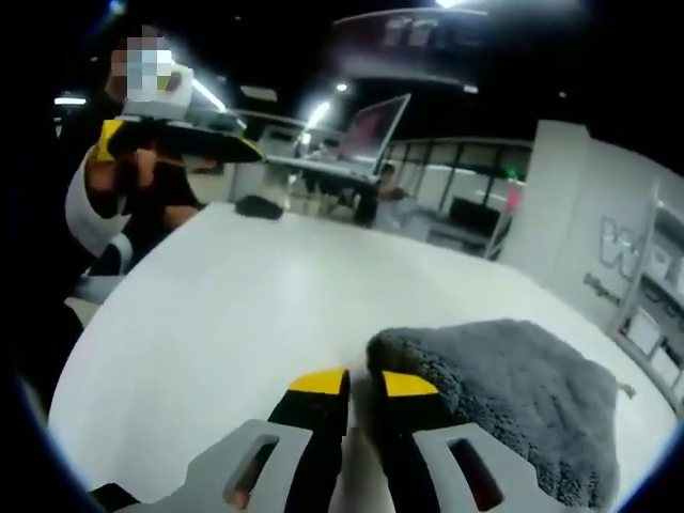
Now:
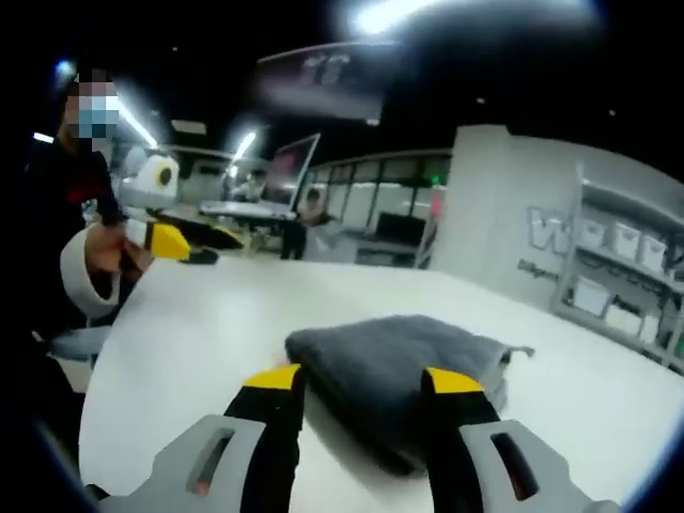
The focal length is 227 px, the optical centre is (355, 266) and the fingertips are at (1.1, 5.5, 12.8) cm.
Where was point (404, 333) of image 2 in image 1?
[525, 348]
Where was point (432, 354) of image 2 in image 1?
[561, 383]
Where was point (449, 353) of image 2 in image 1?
[578, 384]
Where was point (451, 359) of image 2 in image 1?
[581, 393]
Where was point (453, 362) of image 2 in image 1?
[585, 400]
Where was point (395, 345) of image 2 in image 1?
[518, 363]
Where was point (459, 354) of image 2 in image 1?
[587, 387]
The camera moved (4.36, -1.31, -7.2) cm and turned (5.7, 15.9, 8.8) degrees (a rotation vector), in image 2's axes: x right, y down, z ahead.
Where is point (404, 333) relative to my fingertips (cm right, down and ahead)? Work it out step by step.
Match in image 1: (525, 348)
Lens distortion: too large to triangulate
Depth by eye ~ 22.1 cm
Right of the camera ~ 5.0 cm
Down from the camera ~ 6.9 cm
From the fingertips = (right, down, depth) - fingertips = (5.0, 6.9, 22.1) - (1.1, 5.5, 12.8) = (3.9, 1.4, 9.3) cm
Between the fingers? no
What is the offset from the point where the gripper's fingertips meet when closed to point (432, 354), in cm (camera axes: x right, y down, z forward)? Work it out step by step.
Match in image 1: (561, 383)
Lens distortion: too large to triangulate
Depth by eye ~ 18.5 cm
Right of the camera ~ 6.9 cm
Down from the camera ~ 7.9 cm
From the fingertips = (right, down, depth) - fingertips = (6.9, 7.9, 18.5) - (1.1, 5.5, 12.8) = (5.8, 2.4, 5.7) cm
Between the fingers? no
